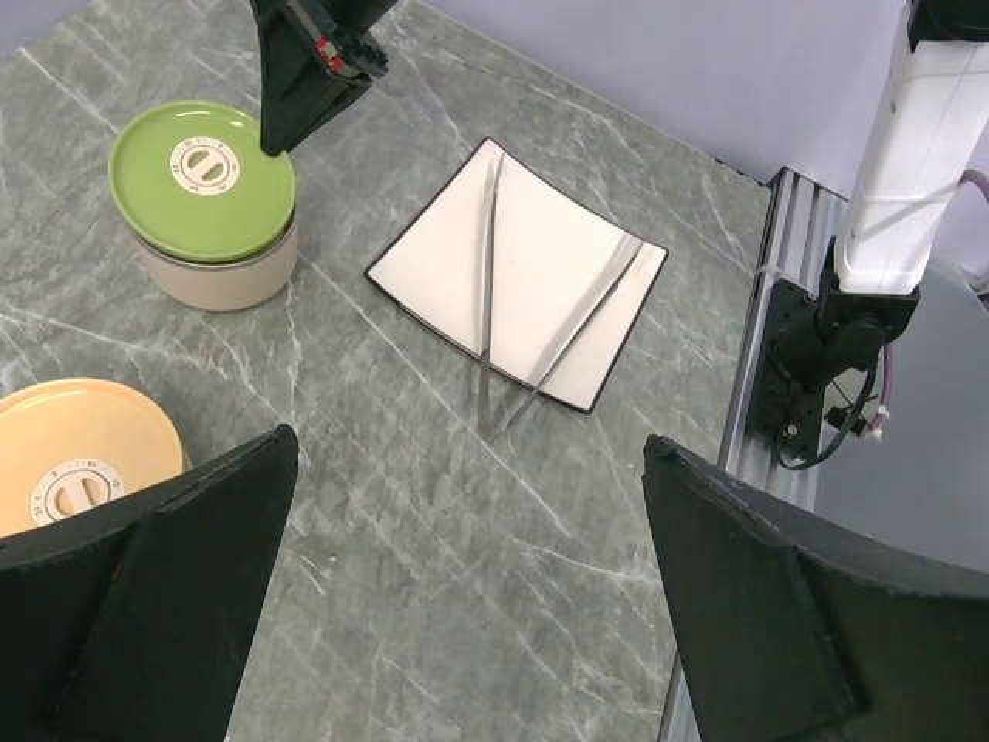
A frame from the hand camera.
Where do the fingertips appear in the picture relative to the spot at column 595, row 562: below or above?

The fingertips appear above the spot at column 595, row 562 in the picture.

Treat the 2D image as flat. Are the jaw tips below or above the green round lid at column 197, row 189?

The jaw tips appear below the green round lid at column 197, row 189 in the 2D image.

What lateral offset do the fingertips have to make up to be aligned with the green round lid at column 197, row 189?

Close to 8.0 in to the left.

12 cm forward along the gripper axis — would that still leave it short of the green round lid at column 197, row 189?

Yes

